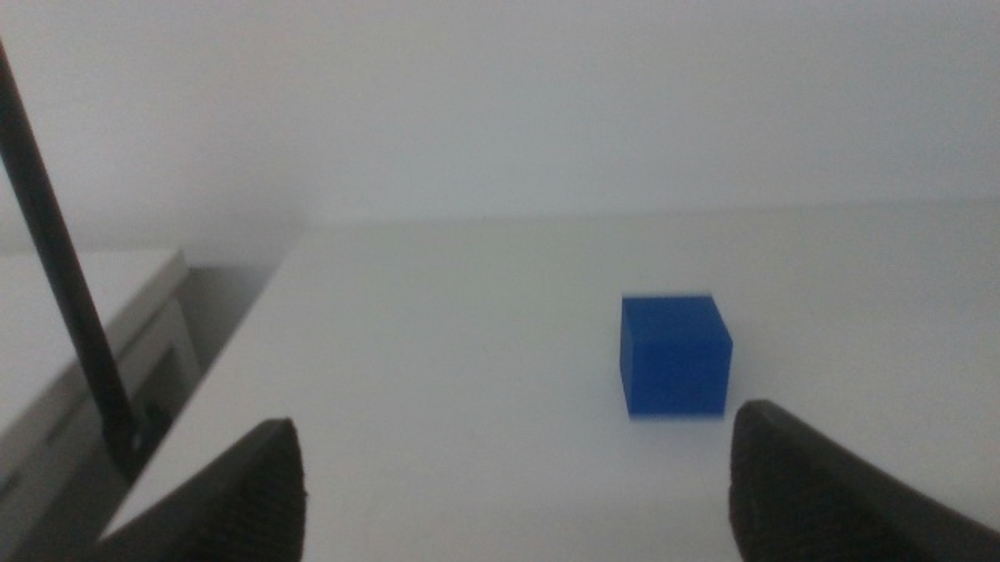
(1) Would shifting the gripper to the right, as the camera sees it, shrink its sideways misalignment with the blue cube seen at x=674, y=358?
Solution: Yes.
(2) To set a cup down as far from the blue cube seen at x=674, y=358 as possible, which side of the image should it go on, right or left?
Solution: Left.
